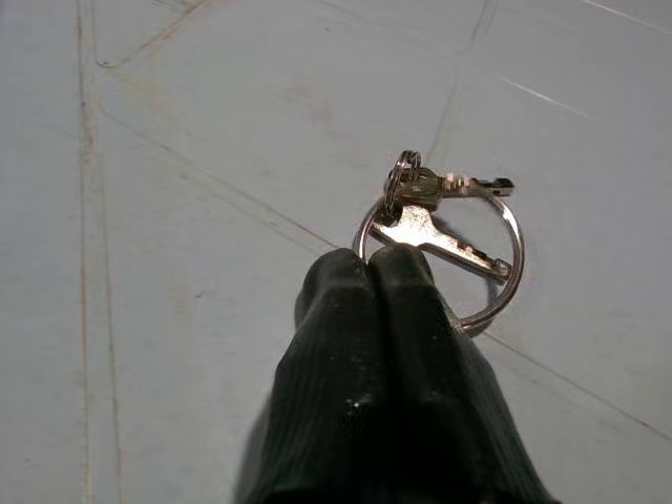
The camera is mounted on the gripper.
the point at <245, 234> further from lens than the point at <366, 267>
yep
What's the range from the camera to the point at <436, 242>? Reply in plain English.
The distance from the camera to the point at <436, 242> is 5 inches.
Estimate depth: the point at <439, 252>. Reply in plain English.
In camera coordinates, the point at <439, 252> has a depth of 5 inches.
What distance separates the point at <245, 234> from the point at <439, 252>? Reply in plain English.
Measured point to point, the point at <245, 234> and the point at <439, 252> are 2 inches apart.
